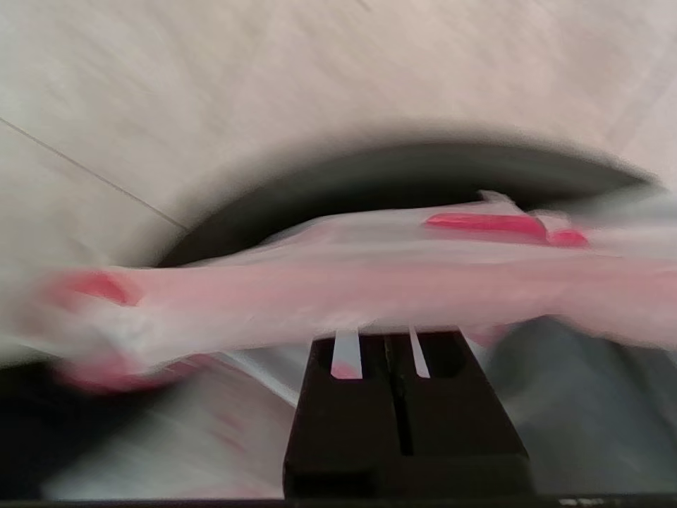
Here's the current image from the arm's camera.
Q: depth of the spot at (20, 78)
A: About 45.8 centimetres from the camera.
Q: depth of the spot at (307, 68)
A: About 39.5 centimetres from the camera.
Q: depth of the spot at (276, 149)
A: About 41.4 centimetres from the camera.
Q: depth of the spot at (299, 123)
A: About 40.5 centimetres from the camera.
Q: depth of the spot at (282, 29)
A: About 39.4 centimetres from the camera.
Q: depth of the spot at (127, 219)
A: About 46.3 centimetres from the camera.
